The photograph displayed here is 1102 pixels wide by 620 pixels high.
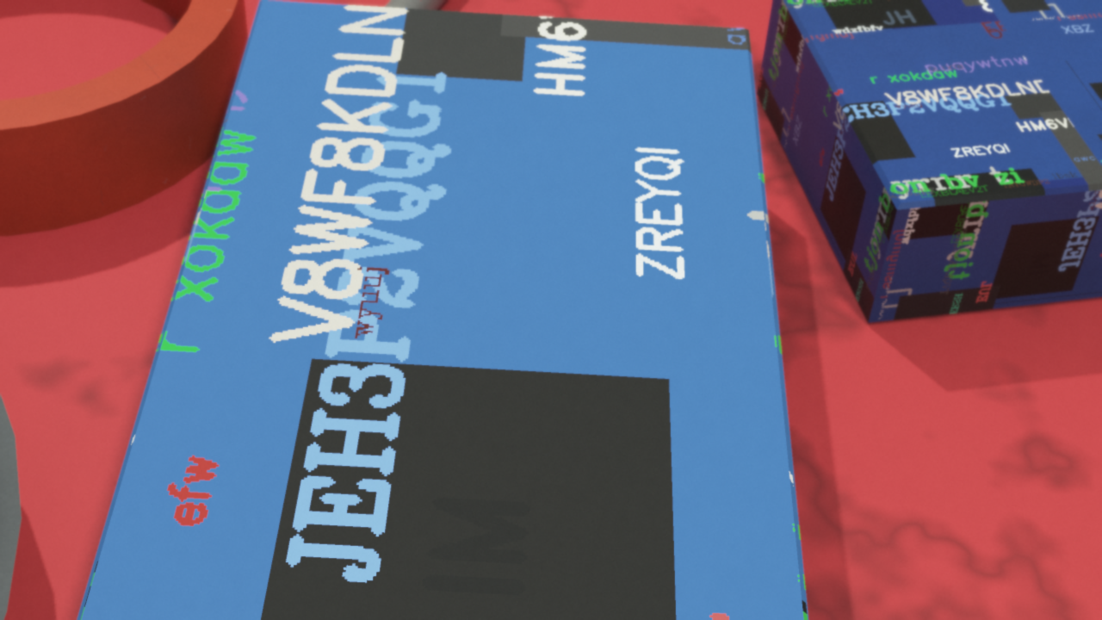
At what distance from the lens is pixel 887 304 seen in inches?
11.33

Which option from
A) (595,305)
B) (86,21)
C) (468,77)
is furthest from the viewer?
(86,21)

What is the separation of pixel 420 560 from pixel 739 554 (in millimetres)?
41

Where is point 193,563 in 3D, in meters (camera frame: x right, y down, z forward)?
(-0.045, 0.032, 0.203)

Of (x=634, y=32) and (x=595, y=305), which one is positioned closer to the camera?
(x=595, y=305)

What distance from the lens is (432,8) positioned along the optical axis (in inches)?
13.76

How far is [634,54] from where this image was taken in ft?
0.944

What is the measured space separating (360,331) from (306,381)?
12mm

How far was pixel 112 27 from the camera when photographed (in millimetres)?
347

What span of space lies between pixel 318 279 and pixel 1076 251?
13.7 centimetres

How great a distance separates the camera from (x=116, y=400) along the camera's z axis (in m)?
0.269

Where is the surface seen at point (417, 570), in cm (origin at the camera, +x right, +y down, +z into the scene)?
(-1.7, 3.3, 20.4)

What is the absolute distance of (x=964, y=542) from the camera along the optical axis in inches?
10.07

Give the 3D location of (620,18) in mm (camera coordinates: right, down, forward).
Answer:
(15, -65, 359)

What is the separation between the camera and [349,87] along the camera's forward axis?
0.907 feet

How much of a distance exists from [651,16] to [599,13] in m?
0.012

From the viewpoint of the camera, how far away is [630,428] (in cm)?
22.3

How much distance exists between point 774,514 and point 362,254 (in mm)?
76

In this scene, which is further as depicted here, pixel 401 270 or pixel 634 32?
pixel 634 32

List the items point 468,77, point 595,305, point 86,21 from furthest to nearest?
point 86,21, point 468,77, point 595,305

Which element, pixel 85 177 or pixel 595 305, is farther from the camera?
pixel 85 177

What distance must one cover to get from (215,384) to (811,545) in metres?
0.096

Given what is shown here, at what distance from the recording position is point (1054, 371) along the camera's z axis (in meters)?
0.285
